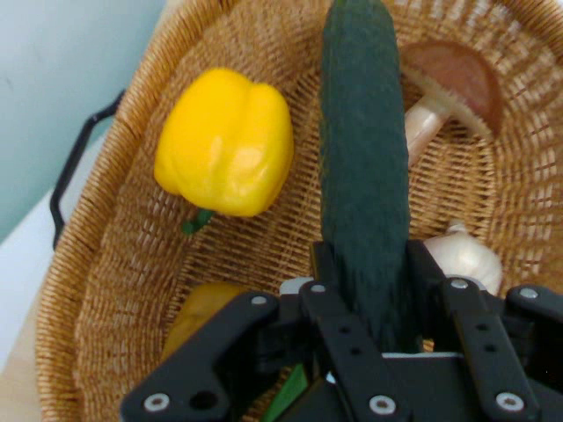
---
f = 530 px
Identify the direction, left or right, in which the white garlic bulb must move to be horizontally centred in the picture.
left
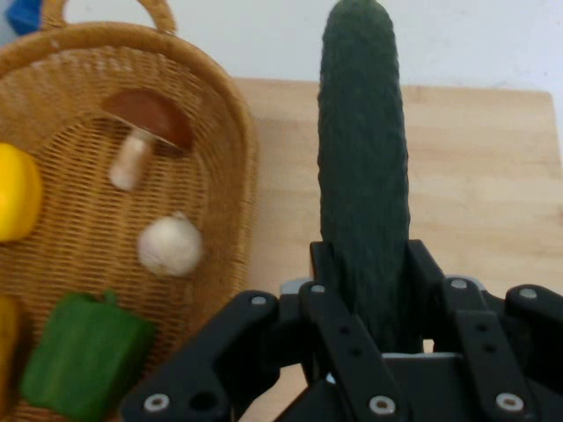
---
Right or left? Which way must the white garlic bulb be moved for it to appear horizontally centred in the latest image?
right
